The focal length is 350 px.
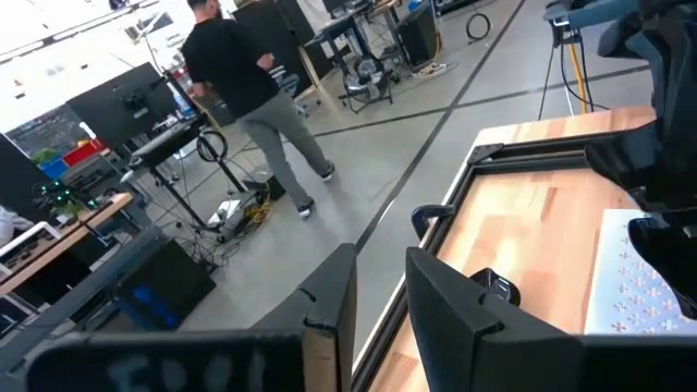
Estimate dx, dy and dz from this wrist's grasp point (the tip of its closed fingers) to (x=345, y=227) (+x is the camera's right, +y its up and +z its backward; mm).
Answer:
(-50, -175, -2344)

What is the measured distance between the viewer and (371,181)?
2.81m

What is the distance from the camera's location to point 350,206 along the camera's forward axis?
8.738ft

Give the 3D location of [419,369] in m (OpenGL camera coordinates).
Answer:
(0.086, -0.214, -0.440)

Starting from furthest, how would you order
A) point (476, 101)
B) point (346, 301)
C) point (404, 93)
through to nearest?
point (404, 93) > point (476, 101) > point (346, 301)

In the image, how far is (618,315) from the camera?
23.9cm

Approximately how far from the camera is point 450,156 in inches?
99.54

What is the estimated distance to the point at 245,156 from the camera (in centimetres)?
459.9

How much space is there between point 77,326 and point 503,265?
292.9 centimetres

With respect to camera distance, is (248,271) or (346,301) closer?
(346,301)

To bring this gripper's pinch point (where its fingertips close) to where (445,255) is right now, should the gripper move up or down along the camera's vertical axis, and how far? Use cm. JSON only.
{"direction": "down", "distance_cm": 7.2}

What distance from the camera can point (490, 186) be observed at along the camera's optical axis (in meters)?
0.65

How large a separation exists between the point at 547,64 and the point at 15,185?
195.95 inches

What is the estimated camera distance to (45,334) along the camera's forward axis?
2.16 m

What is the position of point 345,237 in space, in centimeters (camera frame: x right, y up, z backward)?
(-3.8, -25.9, -235.5)

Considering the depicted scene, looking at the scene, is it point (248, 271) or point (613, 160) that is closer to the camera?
point (613, 160)

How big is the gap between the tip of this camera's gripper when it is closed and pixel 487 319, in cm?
4.9

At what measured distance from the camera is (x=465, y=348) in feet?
0.21

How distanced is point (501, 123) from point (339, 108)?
2.64 metres

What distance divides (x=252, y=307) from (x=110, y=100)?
6.087 ft

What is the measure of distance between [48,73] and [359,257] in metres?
4.66

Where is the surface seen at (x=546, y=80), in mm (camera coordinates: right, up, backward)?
(1518, 929, -2728)

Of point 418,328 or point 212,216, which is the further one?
point 212,216

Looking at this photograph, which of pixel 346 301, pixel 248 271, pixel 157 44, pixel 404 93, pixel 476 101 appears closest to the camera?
pixel 346 301

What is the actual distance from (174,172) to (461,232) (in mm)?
4043

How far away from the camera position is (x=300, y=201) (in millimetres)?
2790

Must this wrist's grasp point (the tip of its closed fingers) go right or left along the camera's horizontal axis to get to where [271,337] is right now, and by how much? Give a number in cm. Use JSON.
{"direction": "left", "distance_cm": 1.8}
